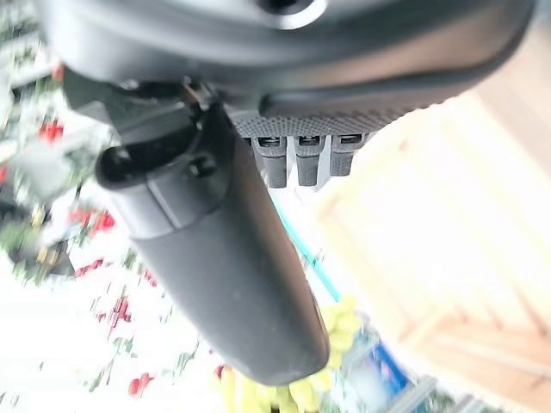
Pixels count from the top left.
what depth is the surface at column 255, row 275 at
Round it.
Roughly 7 centimetres.

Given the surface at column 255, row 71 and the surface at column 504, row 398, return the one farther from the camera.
The surface at column 504, row 398.

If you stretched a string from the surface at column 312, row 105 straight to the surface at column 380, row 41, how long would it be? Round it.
Roughly 2 centimetres.

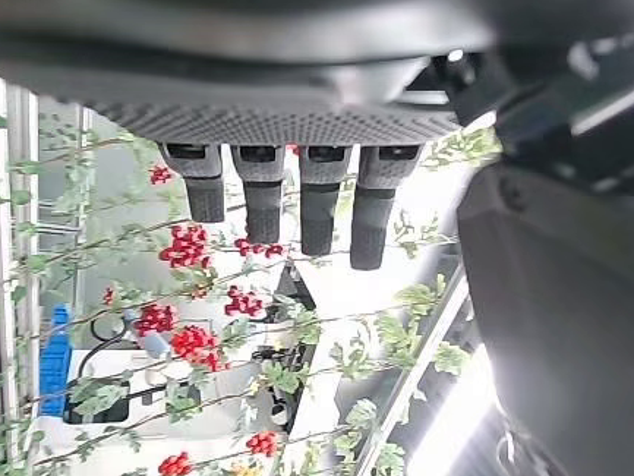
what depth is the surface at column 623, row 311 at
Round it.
Roughly 6 centimetres.

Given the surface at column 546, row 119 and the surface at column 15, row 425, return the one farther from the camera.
The surface at column 15, row 425.

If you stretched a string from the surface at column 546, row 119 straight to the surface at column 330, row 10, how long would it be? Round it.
Roughly 3 centimetres.

